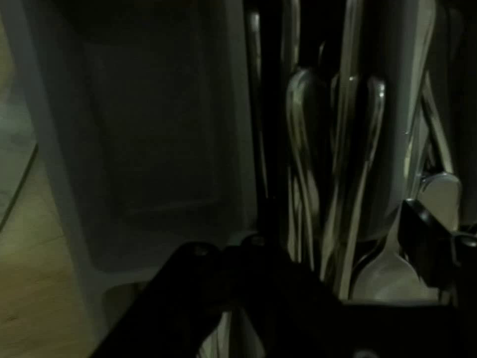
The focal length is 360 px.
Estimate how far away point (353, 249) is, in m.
0.168
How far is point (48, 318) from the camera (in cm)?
18.8
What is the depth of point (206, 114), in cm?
16.8
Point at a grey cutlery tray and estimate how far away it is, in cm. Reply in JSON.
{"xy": [133, 75], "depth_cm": 15.6}
